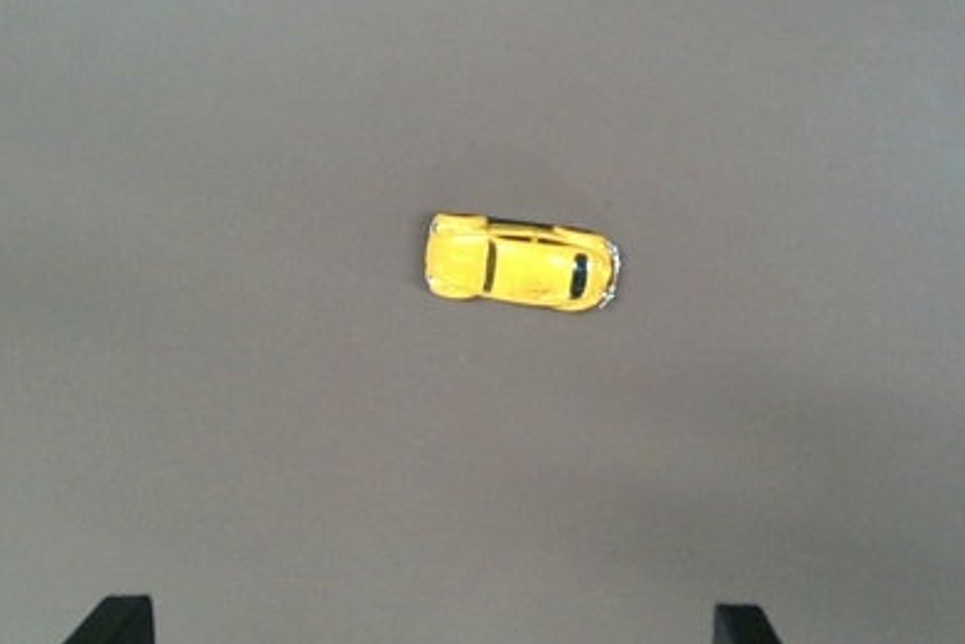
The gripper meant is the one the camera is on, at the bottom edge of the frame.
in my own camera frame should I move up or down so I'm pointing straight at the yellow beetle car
up
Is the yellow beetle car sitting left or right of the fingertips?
right
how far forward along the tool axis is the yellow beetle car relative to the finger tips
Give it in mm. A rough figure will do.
361
